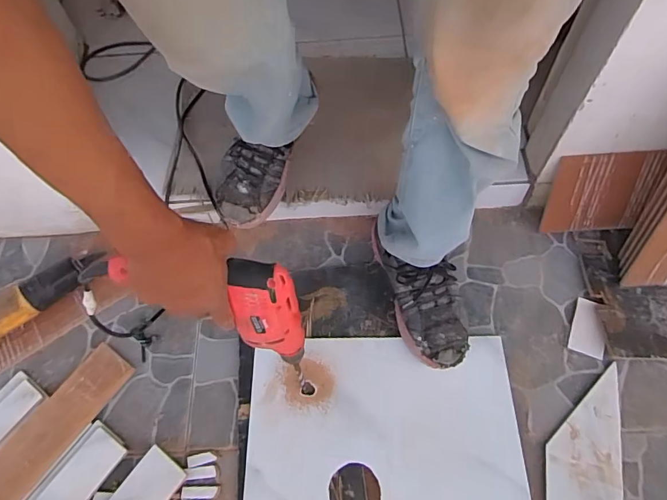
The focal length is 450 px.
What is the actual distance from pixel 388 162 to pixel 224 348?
0.429 meters

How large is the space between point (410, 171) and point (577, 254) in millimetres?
423

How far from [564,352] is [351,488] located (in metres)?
0.395

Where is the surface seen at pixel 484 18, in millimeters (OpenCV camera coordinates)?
(124, -190, 370)

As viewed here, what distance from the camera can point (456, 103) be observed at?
43.4 cm

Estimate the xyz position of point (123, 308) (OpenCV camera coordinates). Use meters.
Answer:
(-0.366, 0.103, 0.792)

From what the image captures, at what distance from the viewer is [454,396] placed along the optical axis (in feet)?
2.264

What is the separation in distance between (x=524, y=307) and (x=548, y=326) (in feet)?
0.155

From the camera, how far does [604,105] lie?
621mm

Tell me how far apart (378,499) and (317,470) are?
0.094 m

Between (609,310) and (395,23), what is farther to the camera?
(395,23)

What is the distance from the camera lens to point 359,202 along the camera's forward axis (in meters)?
0.776

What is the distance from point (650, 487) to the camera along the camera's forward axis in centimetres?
62.5

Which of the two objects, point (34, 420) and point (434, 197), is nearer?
point (434, 197)

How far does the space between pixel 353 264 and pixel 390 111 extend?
0.983 ft

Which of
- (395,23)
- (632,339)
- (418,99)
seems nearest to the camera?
(418,99)

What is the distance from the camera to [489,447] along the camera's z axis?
65.1 centimetres

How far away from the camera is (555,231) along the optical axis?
783 millimetres

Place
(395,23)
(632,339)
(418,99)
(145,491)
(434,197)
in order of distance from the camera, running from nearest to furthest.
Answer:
1. (418,99)
2. (434,197)
3. (145,491)
4. (632,339)
5. (395,23)

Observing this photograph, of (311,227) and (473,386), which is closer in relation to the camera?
(473,386)

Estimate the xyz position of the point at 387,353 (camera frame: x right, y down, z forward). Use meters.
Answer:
(0.088, 0.168, 0.735)

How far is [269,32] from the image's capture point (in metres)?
0.393

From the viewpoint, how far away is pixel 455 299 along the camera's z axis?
2.376 feet
